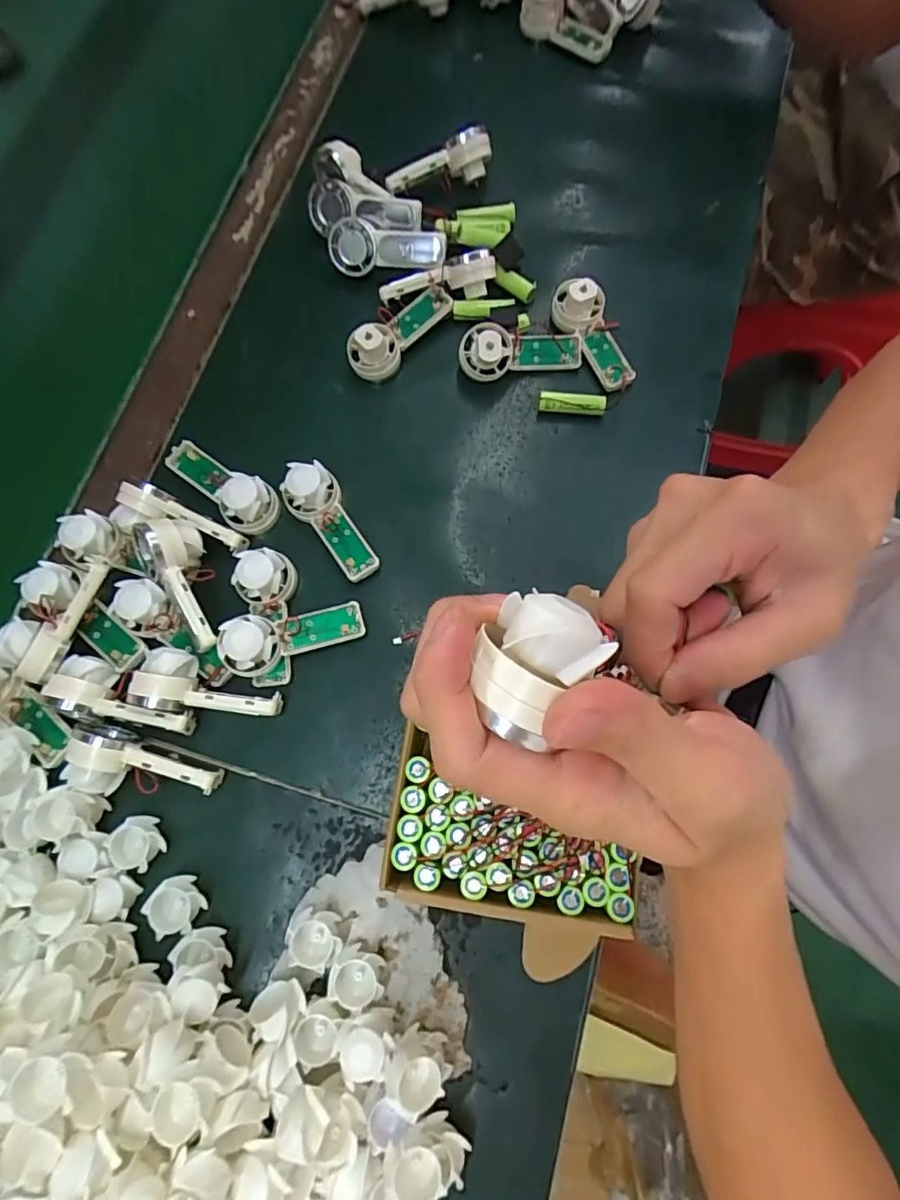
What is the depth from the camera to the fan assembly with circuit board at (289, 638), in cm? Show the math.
Edges: (217, 657), (360, 605)
Real span parallel to the image plane ≈ 10.0 cm
Span in the image = √((360 − 217)² + (657 − 605)²) = 152 px
Focal length ≈ 550 px
Depth = focal length × real span ÷ span in the image = 550 × 10.0 ÷ 152 = 36.2 cm
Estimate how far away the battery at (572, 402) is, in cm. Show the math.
Edges: (538, 401), (606, 406)
Real span parallel to the image plane ≈ 5.2 cm
Span in the image = √((606 − 538)² + (406 − 401)²) = 68 px
Depth = focal length × real span ÷ span in the image = 550 × 5.2 ÷ 68 = 42.1 cm
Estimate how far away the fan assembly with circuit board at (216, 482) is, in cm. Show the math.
Edges: (172, 448), (276, 523)
Real span parallel to the image plane ≈ 9.2 cm
Span in the image = √((276 − 172)² + (523 − 448)²) = 128 px
Depth = focal length × real span ÷ span in the image = 550 × 9.2 ÷ 128 = 39.5 cm
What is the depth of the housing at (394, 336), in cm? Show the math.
Edges: (347, 360), (453, 303)
Real span parallel to the image plane ≈ 9.5 cm
Span in the image = √((453 − 347)² + (360 − 303)²) = 120 px
Depth = focal length × real span ÷ span in the image = 550 × 9.5 ÷ 120 = 43.5 cm
